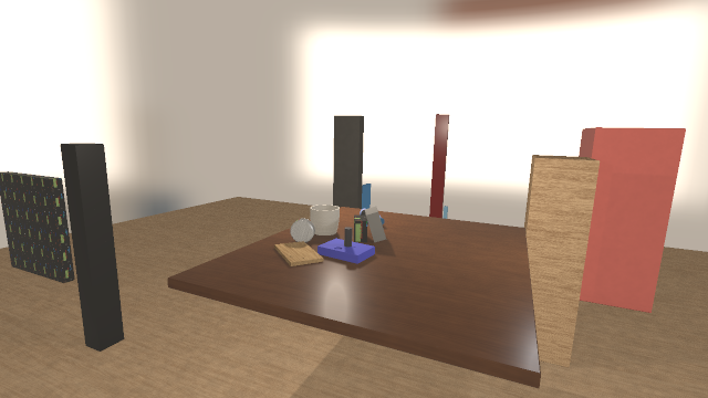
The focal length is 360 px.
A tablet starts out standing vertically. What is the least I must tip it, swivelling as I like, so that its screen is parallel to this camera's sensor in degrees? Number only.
11
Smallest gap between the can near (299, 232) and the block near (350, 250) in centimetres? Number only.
8
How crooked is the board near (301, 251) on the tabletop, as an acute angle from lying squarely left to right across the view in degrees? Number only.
63
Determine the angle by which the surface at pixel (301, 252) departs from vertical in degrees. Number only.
89
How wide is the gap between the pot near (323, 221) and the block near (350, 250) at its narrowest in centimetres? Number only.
12
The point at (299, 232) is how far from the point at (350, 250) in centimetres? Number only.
23
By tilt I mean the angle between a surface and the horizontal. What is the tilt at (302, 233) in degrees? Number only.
90
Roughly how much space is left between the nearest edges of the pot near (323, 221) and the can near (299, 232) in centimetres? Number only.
7
